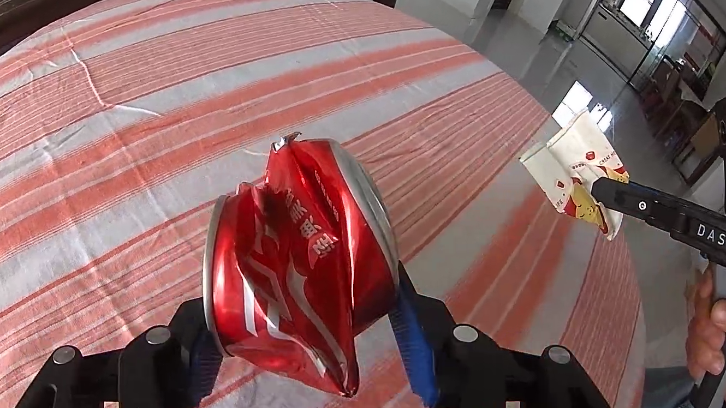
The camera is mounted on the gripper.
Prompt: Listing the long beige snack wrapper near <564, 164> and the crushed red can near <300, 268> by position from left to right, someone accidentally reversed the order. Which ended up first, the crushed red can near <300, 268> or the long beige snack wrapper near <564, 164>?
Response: the long beige snack wrapper

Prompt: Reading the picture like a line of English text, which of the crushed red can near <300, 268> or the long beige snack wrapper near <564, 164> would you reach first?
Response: the crushed red can

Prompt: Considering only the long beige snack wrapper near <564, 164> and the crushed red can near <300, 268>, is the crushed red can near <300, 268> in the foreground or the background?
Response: the foreground

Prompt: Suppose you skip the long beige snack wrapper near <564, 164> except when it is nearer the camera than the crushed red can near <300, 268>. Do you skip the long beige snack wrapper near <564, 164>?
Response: yes

